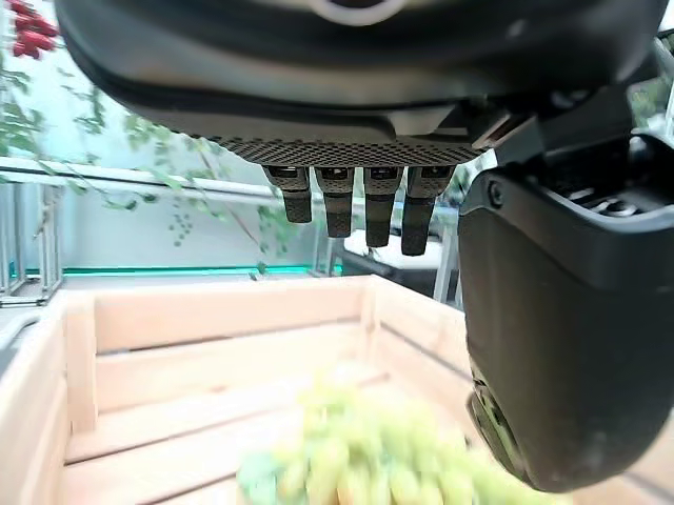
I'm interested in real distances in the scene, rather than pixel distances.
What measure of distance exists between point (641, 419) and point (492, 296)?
4.1 cm

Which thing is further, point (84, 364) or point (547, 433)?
point (84, 364)

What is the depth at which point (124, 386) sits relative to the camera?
29.6 cm

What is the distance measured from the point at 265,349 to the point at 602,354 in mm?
355

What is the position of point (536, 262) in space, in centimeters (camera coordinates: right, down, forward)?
(3.6, 0.0, 6.4)

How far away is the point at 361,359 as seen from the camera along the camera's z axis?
0.44 metres

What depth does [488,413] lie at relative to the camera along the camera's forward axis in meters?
0.10

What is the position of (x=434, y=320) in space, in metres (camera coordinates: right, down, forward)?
(0.087, 0.064, 0.352)

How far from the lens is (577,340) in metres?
0.06

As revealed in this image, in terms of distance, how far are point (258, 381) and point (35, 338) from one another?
0.20 m

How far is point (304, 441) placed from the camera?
20.9 centimetres

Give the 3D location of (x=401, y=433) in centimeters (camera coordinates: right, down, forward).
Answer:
(3.0, 11.2, 20.9)

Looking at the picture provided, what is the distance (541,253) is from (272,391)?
1.130ft

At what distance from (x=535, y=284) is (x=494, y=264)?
11 millimetres

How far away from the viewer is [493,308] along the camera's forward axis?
0.267 feet

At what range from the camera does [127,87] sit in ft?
0.17

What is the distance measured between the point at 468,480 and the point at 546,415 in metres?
0.15

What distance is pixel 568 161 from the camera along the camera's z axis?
2.33 inches

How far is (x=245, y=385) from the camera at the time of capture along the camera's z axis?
0.35 metres

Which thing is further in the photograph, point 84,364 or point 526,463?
point 84,364

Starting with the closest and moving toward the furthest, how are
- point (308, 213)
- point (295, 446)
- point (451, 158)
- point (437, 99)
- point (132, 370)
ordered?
point (437, 99), point (451, 158), point (308, 213), point (295, 446), point (132, 370)

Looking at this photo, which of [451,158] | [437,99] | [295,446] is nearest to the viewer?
[437,99]

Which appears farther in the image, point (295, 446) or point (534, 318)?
point (295, 446)
